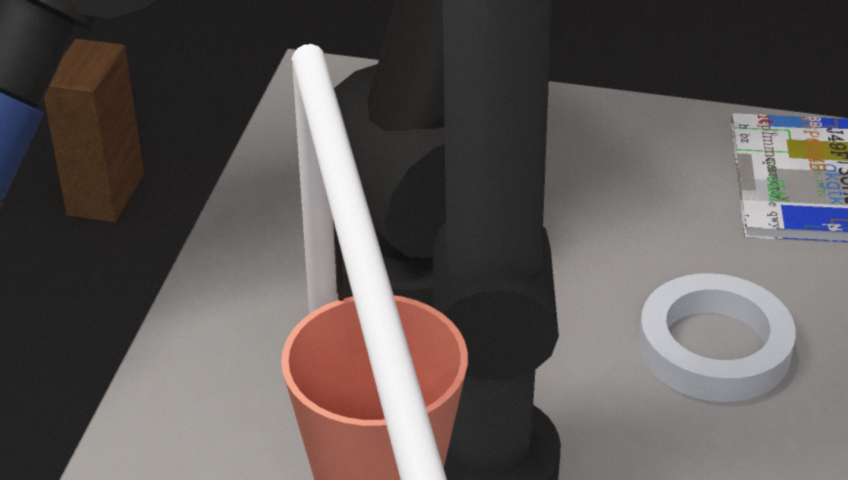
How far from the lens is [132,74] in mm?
3057

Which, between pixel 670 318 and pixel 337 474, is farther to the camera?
pixel 670 318

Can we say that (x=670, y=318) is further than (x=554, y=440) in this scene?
Yes

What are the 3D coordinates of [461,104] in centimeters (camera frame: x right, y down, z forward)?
(2.0, -7.3, 83.0)

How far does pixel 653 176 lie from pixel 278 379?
38.6 cm

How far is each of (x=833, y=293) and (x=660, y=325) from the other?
0.519 feet

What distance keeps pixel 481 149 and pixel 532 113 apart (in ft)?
0.113

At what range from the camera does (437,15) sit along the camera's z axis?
3.473ft

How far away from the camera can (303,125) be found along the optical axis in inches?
27.45

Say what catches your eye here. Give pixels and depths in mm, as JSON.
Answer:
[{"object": "cup", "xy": [350, 388], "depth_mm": 705}]

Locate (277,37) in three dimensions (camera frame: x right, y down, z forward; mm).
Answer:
(-301, -416, 3160)

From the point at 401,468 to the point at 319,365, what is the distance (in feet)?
0.644

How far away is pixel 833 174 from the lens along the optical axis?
4.234ft

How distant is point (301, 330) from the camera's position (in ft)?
2.190

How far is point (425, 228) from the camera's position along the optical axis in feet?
3.696

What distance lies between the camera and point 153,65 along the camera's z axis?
121.33 inches

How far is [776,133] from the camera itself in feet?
4.379

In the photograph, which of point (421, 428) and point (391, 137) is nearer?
point (421, 428)
